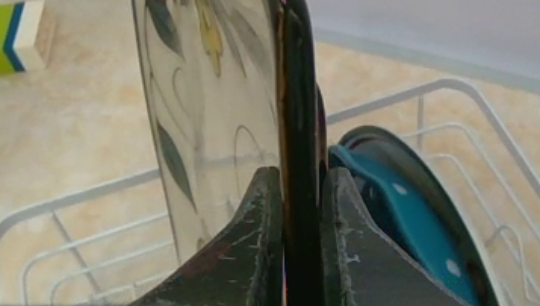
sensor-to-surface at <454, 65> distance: 23 inches
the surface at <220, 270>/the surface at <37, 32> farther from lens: the surface at <37, 32>
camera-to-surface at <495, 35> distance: 22 inches
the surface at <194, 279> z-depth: 3 inches
